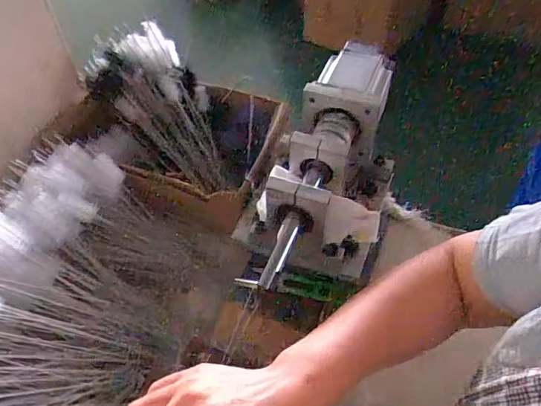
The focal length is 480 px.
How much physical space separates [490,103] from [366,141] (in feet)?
0.453

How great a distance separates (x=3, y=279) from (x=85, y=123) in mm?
294

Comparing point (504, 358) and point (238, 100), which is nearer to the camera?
point (504, 358)

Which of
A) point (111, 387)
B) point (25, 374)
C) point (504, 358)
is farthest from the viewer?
point (111, 387)

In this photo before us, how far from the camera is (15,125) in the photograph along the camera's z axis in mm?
609

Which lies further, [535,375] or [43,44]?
[43,44]

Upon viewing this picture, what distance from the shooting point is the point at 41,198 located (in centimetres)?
50.0

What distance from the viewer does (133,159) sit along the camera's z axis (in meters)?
0.661

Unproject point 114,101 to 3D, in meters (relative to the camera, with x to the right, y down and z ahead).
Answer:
(-0.217, -0.141, 0.663)

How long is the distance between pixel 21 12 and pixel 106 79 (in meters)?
0.128

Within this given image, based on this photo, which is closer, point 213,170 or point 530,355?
point 530,355

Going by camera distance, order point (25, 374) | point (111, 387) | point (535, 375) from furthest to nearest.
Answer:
point (111, 387) > point (25, 374) > point (535, 375)

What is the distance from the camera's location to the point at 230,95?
663 millimetres

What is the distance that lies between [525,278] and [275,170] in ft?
0.869

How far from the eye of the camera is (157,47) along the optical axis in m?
0.671

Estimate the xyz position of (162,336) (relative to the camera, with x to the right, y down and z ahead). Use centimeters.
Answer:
(-11.7, 14.5, 51.8)

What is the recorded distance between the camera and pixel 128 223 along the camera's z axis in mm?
558

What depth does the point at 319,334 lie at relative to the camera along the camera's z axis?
357mm

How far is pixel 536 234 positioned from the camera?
0.328 metres

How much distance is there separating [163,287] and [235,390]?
0.274 m

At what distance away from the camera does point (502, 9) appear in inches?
17.76

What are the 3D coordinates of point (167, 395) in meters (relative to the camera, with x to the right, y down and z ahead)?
(-0.067, 0.124, 0.309)
